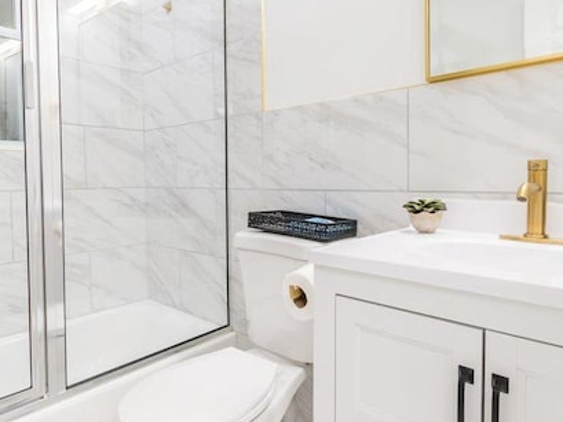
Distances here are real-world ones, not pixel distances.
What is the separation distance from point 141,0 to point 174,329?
5.62 feet

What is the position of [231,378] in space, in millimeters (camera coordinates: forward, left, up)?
(1093, 133, -463)

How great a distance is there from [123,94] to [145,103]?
12 centimetres

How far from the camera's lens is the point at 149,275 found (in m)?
2.17

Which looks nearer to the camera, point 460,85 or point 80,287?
point 460,85

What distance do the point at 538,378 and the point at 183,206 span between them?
1.70m

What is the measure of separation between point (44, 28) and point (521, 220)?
5.18 feet

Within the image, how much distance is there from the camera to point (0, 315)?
5.76 feet

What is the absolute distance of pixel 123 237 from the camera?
211cm

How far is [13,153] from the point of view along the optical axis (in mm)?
1704

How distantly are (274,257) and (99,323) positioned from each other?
44.9 inches

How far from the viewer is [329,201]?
50.7 inches

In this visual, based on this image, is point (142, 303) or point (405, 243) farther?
point (142, 303)

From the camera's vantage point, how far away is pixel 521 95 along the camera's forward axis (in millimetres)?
882

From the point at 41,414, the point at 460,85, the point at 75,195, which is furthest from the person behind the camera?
the point at 75,195

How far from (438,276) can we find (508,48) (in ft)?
2.23

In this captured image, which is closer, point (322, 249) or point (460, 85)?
point (322, 249)

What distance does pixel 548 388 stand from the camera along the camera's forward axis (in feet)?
1.66

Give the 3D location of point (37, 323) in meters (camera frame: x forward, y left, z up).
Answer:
(1.34, 0.80, -0.37)

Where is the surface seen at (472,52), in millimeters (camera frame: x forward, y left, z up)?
(947, -506, 418)

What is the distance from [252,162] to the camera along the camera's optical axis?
156cm

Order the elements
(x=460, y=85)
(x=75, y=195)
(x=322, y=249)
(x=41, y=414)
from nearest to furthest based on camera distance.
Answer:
1. (x=322, y=249)
2. (x=460, y=85)
3. (x=41, y=414)
4. (x=75, y=195)

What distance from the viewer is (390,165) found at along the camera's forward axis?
113 cm
